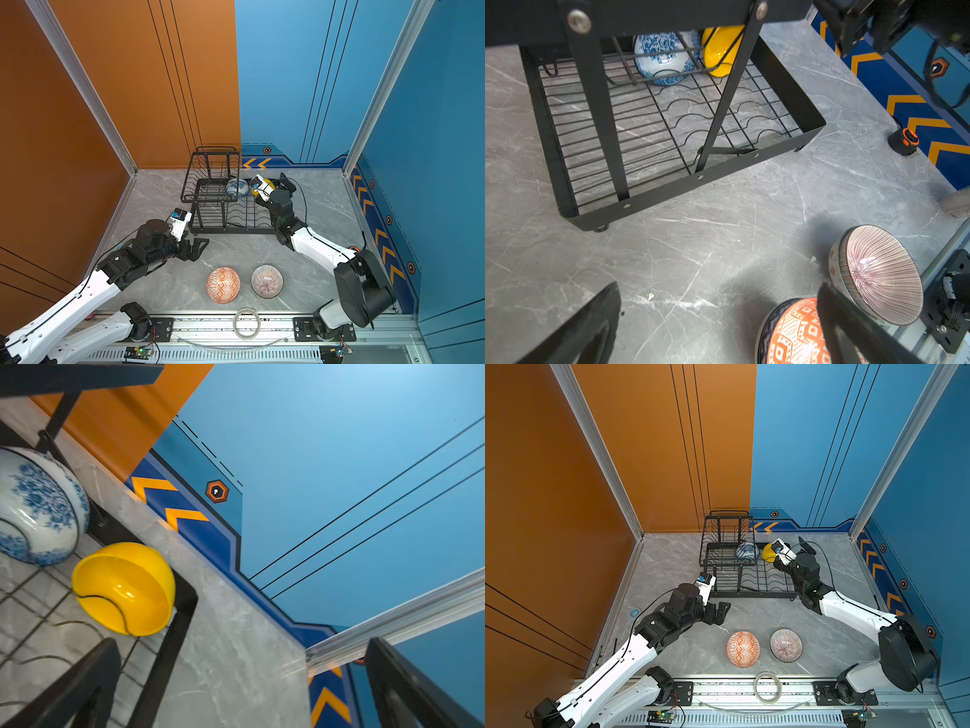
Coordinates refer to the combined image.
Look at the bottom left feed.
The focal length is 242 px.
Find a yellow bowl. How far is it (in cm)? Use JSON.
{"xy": [127, 590], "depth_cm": 30.1}
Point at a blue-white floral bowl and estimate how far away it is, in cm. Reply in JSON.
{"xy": [21, 504], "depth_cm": 27.1}
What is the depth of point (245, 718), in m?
0.368
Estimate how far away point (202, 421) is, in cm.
40.5
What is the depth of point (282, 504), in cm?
45.6
